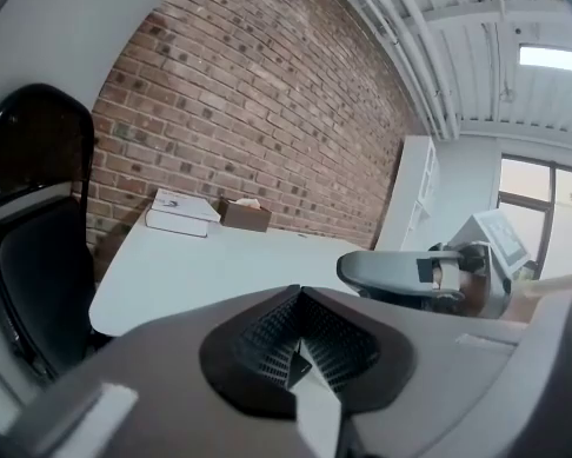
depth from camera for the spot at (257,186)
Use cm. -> 84.5cm
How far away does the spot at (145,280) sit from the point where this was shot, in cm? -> 25.7cm
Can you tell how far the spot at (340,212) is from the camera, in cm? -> 128.0cm
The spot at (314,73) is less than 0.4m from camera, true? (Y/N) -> N
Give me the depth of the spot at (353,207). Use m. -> 1.359m
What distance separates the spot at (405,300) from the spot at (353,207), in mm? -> 1320mm
